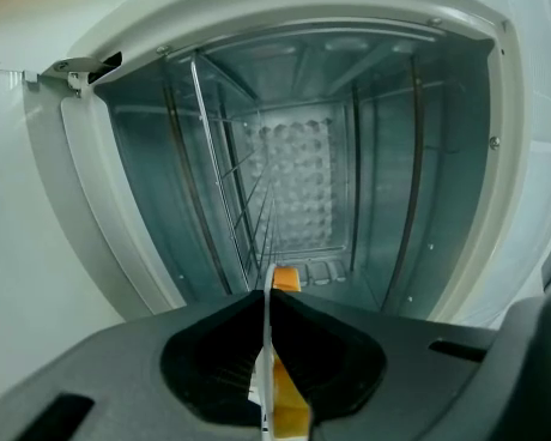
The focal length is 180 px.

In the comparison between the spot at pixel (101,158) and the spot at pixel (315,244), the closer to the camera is the spot at pixel (101,158).
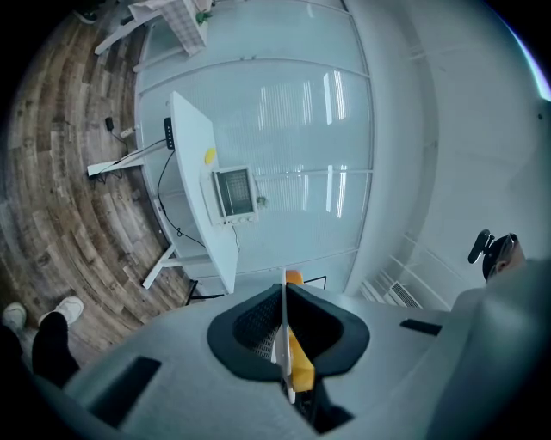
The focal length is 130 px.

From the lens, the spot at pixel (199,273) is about 139.6cm away.
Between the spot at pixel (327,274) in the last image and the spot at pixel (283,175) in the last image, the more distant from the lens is the spot at pixel (327,274) in the last image.
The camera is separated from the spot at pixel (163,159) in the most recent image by 89.1cm.
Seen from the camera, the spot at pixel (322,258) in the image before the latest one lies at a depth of 38.6cm.
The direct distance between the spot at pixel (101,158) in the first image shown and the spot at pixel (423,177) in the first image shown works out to 22.6cm.
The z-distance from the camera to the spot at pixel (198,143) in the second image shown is 61.4cm.
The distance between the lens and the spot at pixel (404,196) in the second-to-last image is 19.1cm.
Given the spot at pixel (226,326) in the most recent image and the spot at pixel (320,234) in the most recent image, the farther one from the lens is the spot at pixel (320,234) in the most recent image.
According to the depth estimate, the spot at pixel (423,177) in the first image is 12.9cm from the camera.
